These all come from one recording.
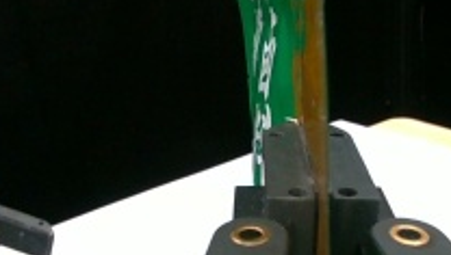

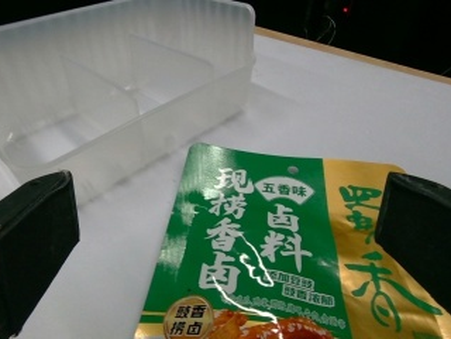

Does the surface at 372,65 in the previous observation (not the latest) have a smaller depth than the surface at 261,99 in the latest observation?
No
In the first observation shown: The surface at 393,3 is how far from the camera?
137.6 cm
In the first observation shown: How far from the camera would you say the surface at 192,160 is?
132.2 cm
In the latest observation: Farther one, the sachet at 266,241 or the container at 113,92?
The container
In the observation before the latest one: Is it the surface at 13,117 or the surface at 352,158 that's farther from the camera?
The surface at 13,117
